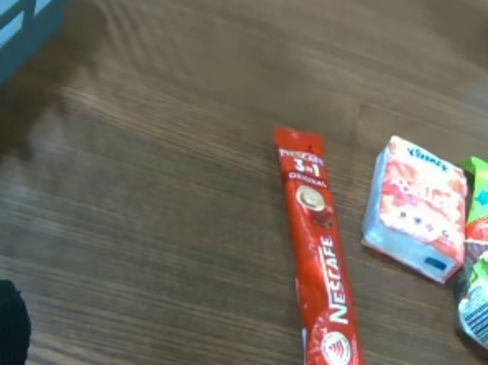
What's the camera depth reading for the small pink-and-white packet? Close to 0.293 m.
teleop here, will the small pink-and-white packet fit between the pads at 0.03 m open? no
